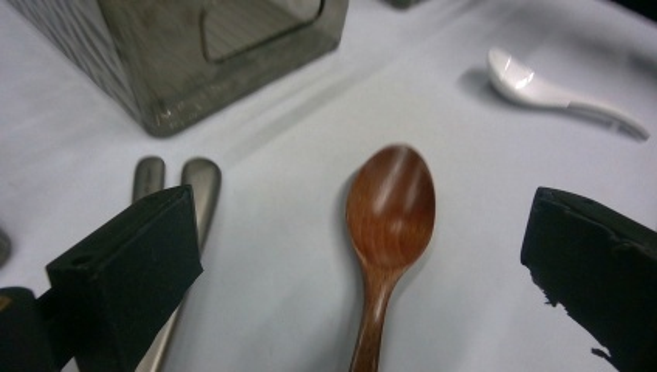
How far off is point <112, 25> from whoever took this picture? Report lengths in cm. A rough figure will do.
Roughly 12 cm

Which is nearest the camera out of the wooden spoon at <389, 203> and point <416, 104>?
The wooden spoon at <389, 203>

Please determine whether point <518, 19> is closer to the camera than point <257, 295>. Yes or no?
No

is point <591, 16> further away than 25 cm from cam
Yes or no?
Yes

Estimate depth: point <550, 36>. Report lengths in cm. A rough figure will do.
Roughly 32 cm

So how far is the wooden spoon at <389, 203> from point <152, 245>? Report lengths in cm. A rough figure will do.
Roughly 11 cm

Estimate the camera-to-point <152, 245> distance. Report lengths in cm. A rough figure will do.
Roughly 7 cm

